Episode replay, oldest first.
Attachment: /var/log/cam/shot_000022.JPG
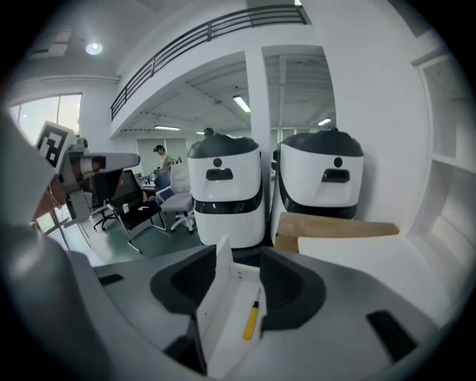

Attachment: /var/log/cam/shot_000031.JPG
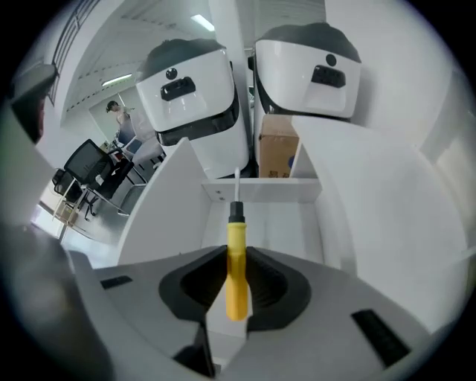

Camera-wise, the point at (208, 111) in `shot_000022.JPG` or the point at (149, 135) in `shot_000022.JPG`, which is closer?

point at (208, 111) in `shot_000022.JPG`

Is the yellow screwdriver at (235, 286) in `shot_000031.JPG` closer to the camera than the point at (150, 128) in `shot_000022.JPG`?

Yes

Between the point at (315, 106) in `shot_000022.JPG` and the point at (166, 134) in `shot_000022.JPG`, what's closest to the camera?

point at (315, 106) in `shot_000022.JPG`

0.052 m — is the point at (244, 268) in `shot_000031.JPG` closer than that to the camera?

No

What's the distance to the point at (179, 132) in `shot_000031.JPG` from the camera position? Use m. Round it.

0.5

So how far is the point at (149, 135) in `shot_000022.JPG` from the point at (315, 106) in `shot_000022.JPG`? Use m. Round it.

6.7

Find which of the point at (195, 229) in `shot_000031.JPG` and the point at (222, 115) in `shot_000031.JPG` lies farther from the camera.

point at (222, 115) in `shot_000031.JPG`

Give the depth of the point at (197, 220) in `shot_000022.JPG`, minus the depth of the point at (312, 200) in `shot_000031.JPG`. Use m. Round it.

0.6

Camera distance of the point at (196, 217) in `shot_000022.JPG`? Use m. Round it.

0.8

